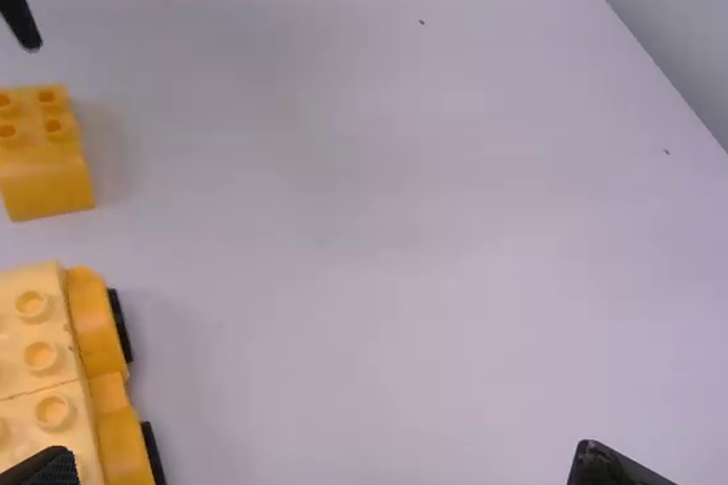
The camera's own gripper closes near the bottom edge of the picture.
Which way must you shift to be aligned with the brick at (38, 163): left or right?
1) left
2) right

1

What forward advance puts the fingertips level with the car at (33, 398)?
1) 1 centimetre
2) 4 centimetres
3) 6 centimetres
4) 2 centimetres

2

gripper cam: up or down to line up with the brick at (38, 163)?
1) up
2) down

1

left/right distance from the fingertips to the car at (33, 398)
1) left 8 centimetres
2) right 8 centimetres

1

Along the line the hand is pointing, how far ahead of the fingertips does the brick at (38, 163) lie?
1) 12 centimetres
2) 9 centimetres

1

